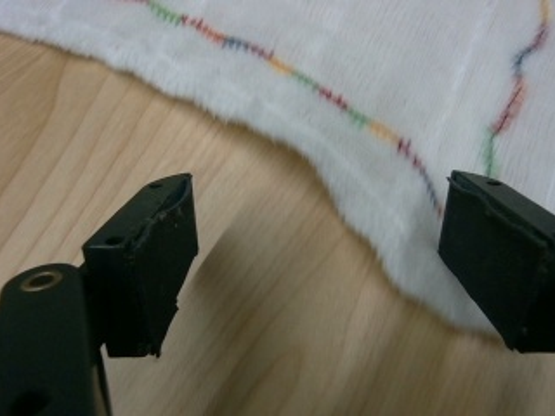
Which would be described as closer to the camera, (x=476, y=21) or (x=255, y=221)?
(x=255, y=221)

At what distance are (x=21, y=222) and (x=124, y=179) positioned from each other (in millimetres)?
33

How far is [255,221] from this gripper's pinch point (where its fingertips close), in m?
0.019

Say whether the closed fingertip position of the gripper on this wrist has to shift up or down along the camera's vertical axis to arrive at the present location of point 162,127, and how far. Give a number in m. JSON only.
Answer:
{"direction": "up", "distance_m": 0.022}

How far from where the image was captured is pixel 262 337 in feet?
0.328

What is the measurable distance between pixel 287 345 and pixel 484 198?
60mm

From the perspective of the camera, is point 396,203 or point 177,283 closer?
point 177,283

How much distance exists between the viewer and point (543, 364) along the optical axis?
0.092 meters

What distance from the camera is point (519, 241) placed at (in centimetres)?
6.9

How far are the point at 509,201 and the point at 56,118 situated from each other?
0.139m

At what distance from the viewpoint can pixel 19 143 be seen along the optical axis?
0.130m

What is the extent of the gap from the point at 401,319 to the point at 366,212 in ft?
0.104

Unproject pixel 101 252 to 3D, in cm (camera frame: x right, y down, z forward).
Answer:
(-3.0, 0.8, 6.6)

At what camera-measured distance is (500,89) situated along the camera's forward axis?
0.123 metres

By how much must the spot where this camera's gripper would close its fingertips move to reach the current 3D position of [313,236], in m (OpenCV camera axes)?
(0.001, 0.013, 0.002)

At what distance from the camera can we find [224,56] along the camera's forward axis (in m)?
0.137

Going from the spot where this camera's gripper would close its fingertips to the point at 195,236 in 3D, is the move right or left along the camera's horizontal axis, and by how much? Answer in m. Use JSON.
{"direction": "left", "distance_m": 0.032}

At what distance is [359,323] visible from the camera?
0.325ft

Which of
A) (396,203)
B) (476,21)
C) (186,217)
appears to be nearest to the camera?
(186,217)

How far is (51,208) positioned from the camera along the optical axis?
4.69 inches

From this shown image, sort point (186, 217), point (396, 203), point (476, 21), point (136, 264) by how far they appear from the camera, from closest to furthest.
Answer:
point (136, 264) < point (186, 217) < point (396, 203) < point (476, 21)

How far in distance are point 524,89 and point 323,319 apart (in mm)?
102

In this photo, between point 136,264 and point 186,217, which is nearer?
point 136,264

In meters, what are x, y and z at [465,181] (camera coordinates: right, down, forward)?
(0.044, -0.006, 0.086)

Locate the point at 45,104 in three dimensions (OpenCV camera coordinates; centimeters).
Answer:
(-8.1, -3.6, 13.5)

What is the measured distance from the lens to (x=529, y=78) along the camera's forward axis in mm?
124

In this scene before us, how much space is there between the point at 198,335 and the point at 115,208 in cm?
4.7
